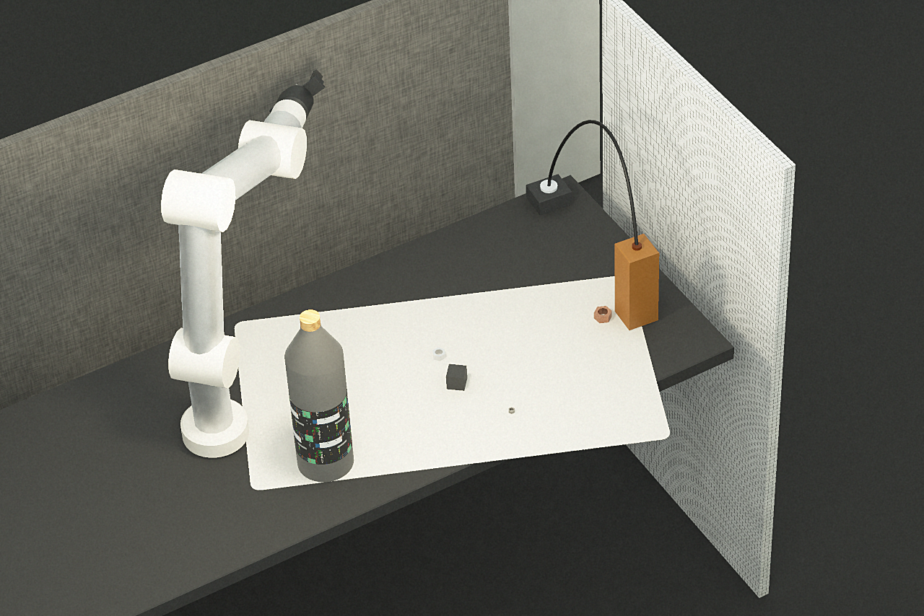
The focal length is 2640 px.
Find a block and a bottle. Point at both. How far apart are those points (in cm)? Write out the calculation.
Block: at (456, 377), depth ≈ 416.5 cm
Bottle: at (319, 402), depth ≈ 393.2 cm
Gap in the image plane ≈ 20.6 cm
Depth gap = 416.5 − 393.2 = 23.3 cm
Straight-line distance = √(gap in the image plane² + depth gap²) = √(20.6² + 23.3²) = 31.1 cm
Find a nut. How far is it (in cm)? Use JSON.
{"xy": [603, 311], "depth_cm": 429.4}
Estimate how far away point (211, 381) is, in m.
3.99
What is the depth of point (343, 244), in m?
4.69
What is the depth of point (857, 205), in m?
5.45
